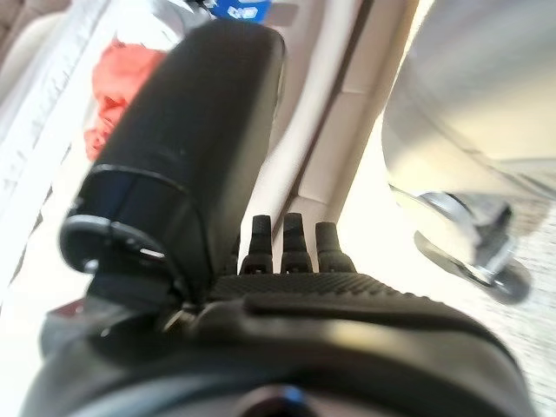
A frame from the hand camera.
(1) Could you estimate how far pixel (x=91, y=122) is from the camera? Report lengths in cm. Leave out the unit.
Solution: 60.8
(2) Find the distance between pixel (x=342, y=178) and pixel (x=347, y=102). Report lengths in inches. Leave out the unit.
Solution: 5.8
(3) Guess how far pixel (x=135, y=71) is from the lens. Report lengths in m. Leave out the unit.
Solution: 0.386
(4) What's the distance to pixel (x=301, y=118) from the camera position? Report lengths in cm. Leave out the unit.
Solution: 49.2
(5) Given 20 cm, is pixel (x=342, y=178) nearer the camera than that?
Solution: no
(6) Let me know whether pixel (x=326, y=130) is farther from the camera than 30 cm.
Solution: yes
